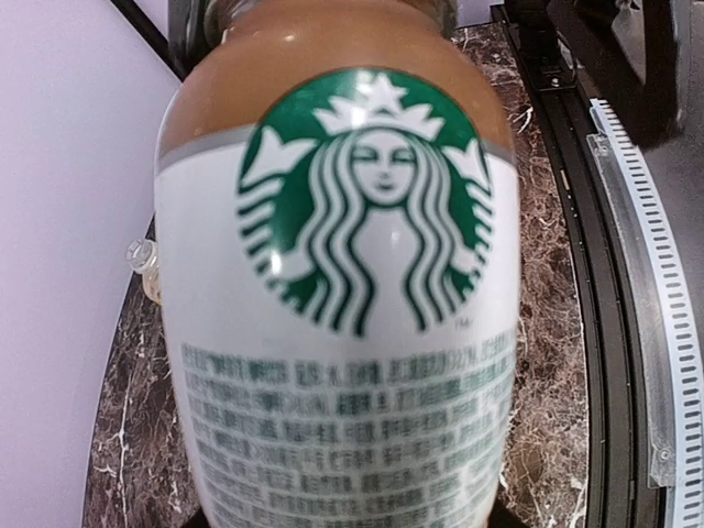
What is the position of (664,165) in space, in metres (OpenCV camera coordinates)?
(0.391, -0.121, 0.331)

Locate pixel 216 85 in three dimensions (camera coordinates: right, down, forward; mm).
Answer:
(-19, -27, 50)

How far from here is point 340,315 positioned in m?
0.049

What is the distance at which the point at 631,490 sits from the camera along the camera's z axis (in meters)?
0.223

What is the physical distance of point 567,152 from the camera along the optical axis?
15.64 inches

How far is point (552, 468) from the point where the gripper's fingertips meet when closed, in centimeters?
28.4

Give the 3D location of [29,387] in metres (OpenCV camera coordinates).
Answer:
(-0.504, 0.197, 0.437)

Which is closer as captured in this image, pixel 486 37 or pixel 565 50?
pixel 565 50

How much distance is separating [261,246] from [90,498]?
0.695m

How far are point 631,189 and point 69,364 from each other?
0.860m

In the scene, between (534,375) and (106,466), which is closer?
(534,375)

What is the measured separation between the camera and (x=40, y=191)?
0.492 meters

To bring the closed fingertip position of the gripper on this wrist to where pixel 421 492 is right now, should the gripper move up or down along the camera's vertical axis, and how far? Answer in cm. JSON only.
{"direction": "up", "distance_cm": 1.8}

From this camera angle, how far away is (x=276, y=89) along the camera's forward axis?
0.156ft

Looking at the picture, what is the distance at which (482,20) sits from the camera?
63.3cm

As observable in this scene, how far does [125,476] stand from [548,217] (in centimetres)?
67.2

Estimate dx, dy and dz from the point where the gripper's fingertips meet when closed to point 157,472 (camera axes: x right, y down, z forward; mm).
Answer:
(-259, 233, 332)

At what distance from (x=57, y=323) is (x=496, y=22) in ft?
3.168

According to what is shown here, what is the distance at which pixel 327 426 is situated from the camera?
4.9 centimetres

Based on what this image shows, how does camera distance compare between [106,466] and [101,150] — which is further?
[101,150]

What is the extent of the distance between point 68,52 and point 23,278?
0.446 m

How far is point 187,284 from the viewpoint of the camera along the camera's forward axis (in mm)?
54

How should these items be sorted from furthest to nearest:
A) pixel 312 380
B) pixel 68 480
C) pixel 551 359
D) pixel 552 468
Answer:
pixel 68 480, pixel 551 359, pixel 552 468, pixel 312 380

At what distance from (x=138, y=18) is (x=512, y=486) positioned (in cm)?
106.6

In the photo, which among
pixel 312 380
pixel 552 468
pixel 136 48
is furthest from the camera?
pixel 136 48

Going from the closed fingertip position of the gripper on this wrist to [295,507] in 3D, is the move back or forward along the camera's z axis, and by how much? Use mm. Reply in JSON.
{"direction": "back", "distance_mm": 42}

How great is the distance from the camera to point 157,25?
2.303 ft
